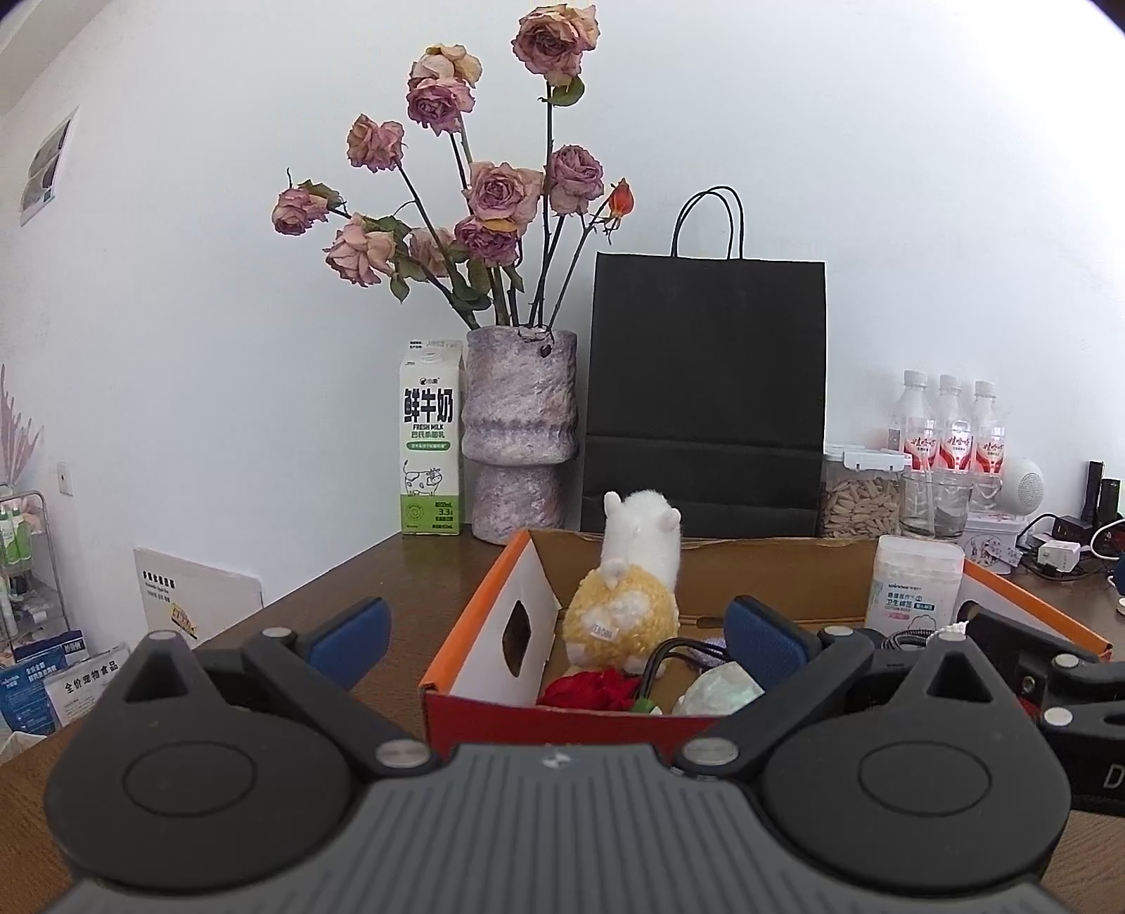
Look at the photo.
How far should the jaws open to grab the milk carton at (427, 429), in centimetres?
approximately 7.2 cm
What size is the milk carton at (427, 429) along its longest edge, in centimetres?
approximately 22.8 cm
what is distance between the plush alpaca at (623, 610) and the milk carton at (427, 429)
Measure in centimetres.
approximately 41.1 cm
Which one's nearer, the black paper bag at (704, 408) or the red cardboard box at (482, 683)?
the red cardboard box
